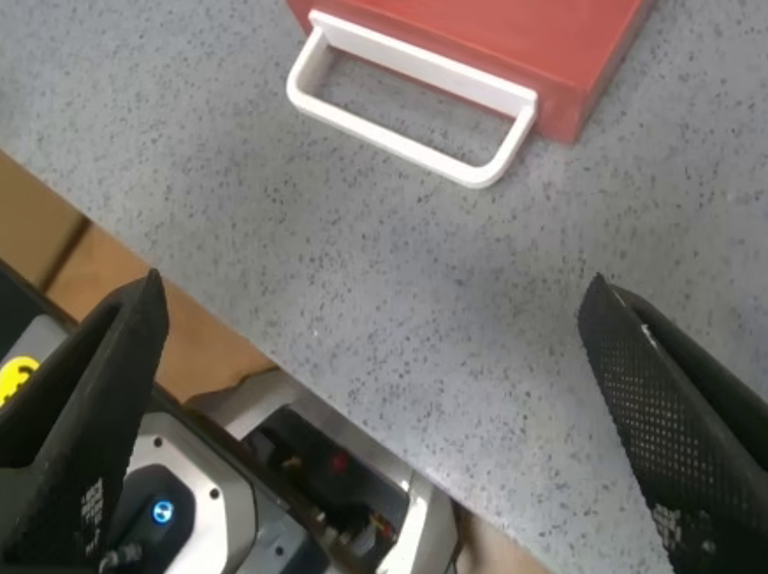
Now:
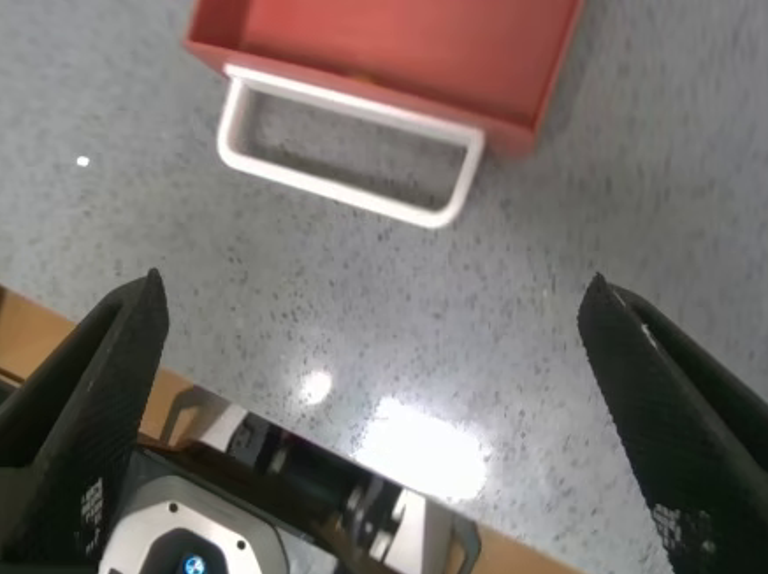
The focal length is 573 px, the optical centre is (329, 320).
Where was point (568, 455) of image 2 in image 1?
[569, 446]
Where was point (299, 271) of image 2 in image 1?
[335, 219]
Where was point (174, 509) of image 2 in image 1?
[158, 444]
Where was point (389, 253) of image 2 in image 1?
[425, 215]
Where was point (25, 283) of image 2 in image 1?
[80, 195]
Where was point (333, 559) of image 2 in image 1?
[303, 531]
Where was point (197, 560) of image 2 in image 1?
[167, 505]
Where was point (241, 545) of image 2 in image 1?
[214, 493]
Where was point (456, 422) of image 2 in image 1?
[458, 392]
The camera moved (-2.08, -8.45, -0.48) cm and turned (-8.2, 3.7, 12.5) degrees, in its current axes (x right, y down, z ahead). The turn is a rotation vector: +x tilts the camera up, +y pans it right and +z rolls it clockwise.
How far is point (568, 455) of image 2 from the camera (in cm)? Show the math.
In image 1: (569, 446)
Lens distortion: small
Without the rotation = (569, 446) rotated by (8.2, -3.7, -12.5) degrees = (536, 312)
Disparity in y = 312 - 455 = -143 px
Pixels from centre = 312 - 320 = -8 px
Depth = (focal length * move down - pixels from centre * move ahead) / disparity = (573 * (-8.45) - (-8) * (-0.48)) / (-143) = (-4841.85 - 3.84) / (-143) = -4845.69 / (-143) = 33.9 cm
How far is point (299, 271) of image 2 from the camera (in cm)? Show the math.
In image 1: (335, 219)
Lens distortion: small
Without the rotation = (335, 219) rotated by (8.2, -3.7, -12.5) degrees = (266, 137)
Disparity in y = 137 - 271 = -134 px
Pixels from centre = 137 - 320 = -183 px
Depth = (focal length * move down - pixels from centre * move ahead) / disparity = (573 * (-8.45) - (-183) * (-0.48)) / (-134) = (-4841.85 - 87.84) / (-134) = -4929.69 / (-134) = 36.8 cm
